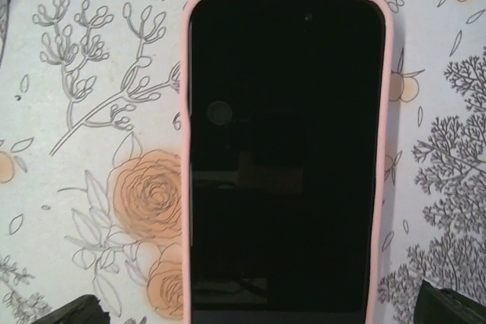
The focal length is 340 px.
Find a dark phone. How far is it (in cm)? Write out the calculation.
Location: (286, 56)
Edge pixels: (191, 185), (374, 188)
Apparent span = √((374 - 191)² + (188 - 185)²) = 183 px
Actual span ≈ 7.0 cm
Distance = focal length · actual span / apparent span = 340 · 7.0 / 183 = 13.0 cm
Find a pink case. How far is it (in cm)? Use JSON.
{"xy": [371, 301], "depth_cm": 13.6}
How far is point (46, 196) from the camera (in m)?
0.14
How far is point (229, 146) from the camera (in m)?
0.13
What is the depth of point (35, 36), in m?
0.13
